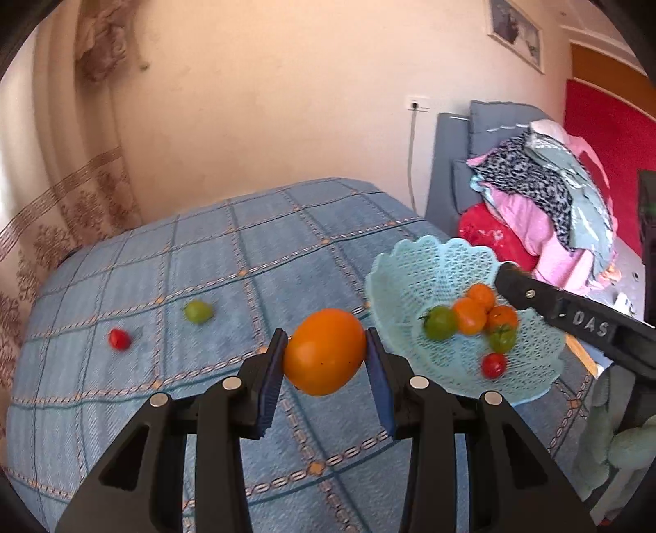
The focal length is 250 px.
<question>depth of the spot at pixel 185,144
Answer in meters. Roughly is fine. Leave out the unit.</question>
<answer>0.88</answer>
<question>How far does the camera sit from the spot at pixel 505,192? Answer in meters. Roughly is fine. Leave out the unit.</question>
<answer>1.04</answer>
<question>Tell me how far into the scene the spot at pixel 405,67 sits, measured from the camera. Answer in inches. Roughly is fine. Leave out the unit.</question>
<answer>39</answer>
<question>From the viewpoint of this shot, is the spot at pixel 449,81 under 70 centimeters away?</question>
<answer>No.</answer>
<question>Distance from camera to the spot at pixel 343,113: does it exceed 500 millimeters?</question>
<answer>Yes.</answer>
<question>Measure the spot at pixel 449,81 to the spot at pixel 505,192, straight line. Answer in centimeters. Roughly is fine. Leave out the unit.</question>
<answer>77</answer>
